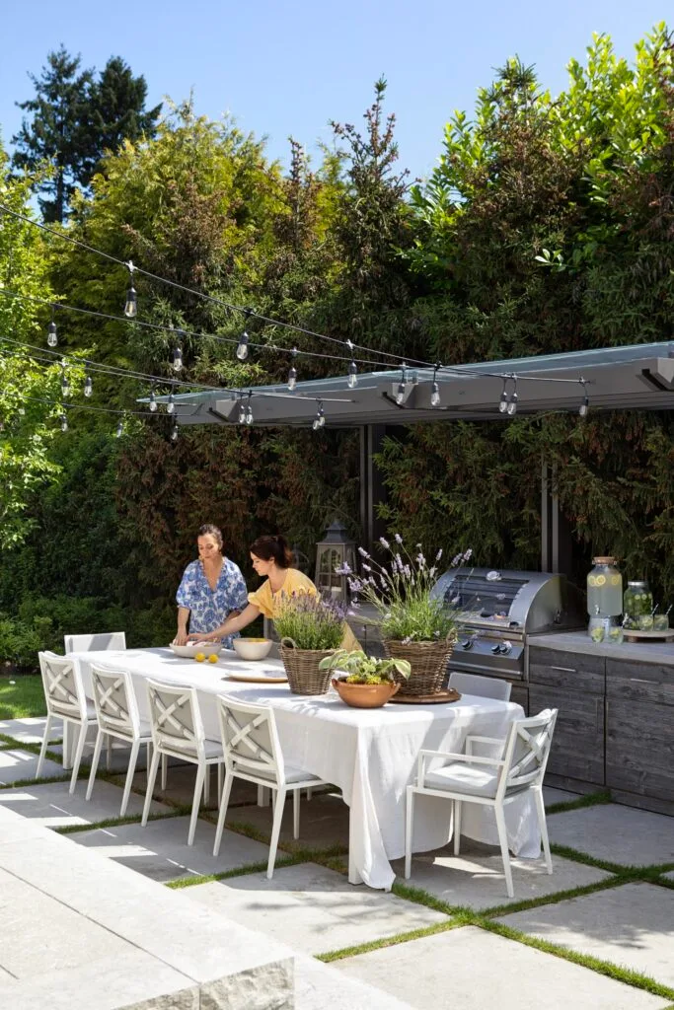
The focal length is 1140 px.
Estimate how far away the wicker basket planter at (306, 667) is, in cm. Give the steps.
Edges: (293, 642), (293, 694)
True size ≈ 28.1 cm
Size in the image = 694 - 642 = 52 px
Depth = focal length · true size / size in the image = 1140 · 28.1 / 52 = 616.0 cm
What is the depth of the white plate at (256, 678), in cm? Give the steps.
Edges: (224, 678), (287, 678)
True size ≈ 36.7 cm
Size in the image = 287 - 224 = 63 px
Depth = focal length · true size / size in the image = 1140 · 36.7 / 63 = 664.1 cm
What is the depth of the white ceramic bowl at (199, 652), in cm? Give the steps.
Edges: (171, 649), (222, 649)
True size ≈ 33.6 cm
Size in the image = 222 - 171 = 51 px
Depth = focal length · true size / size in the image = 1140 · 33.6 / 51 = 751.1 cm
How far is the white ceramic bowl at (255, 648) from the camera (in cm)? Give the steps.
Edges: (233, 646), (271, 648)
True size ≈ 24.4 cm
Size in the image = √((271 - 233)² + (648 - 646)²) = 38 px
Depth = focal length · true size / size in the image = 1140 · 24.4 / 38 = 732.0 cm
